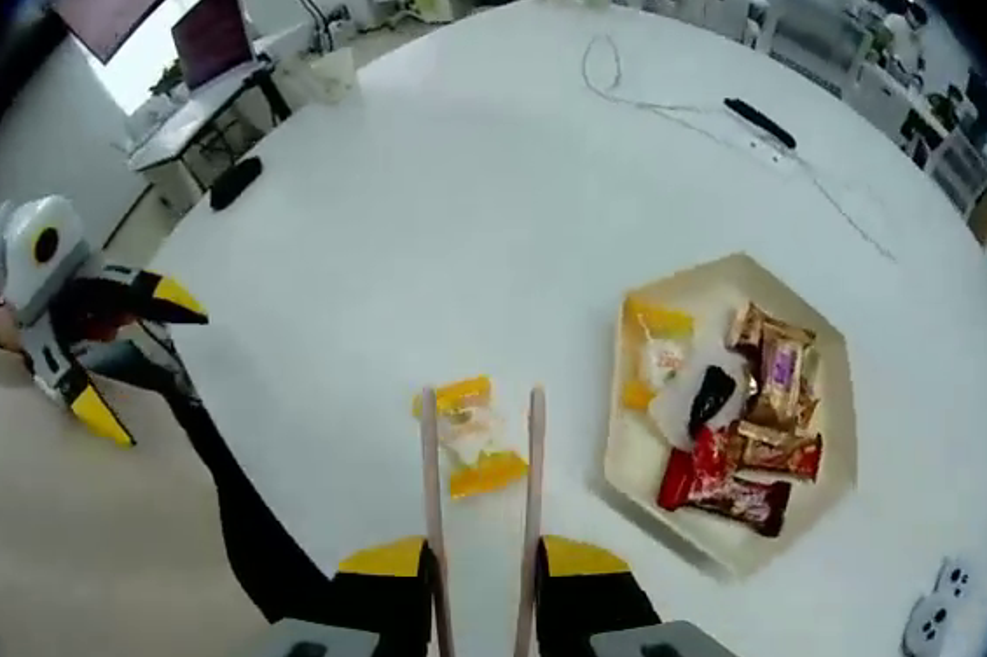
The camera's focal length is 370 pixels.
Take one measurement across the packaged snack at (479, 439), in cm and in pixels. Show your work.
True size ≈ 7.2 cm
Edges: (465, 380), (491, 490)
Apparent size = √((491 − 465)² + (490 − 380)²) = 113 px
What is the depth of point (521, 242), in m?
0.29
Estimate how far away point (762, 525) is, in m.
0.17
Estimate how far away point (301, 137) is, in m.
0.44
